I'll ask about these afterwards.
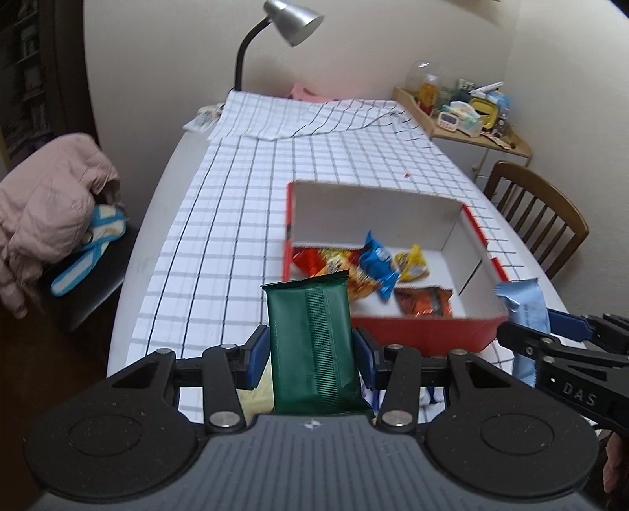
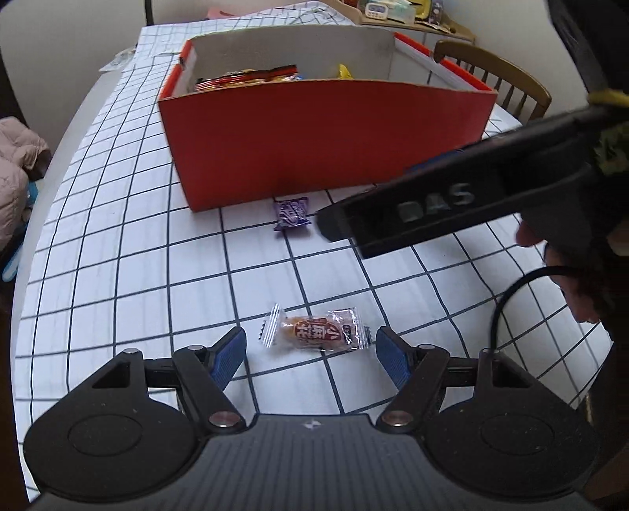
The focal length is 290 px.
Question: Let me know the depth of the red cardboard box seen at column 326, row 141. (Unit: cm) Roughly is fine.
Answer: Around 21 cm

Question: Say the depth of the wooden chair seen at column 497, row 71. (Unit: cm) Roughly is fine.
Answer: Around 71 cm

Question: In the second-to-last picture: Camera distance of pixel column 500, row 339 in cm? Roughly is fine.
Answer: Around 17 cm

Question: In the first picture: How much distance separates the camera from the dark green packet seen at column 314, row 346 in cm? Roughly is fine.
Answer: Around 15 cm

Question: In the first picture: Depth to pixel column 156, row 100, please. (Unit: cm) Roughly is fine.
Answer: Around 91 cm

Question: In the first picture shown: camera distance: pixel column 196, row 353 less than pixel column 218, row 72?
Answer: Yep

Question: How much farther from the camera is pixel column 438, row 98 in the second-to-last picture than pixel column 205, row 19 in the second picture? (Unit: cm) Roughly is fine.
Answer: 26 cm

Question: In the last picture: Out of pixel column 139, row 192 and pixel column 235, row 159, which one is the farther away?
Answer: Pixel column 139, row 192

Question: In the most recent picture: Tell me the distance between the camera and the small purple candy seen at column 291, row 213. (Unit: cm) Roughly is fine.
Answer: Around 23 cm

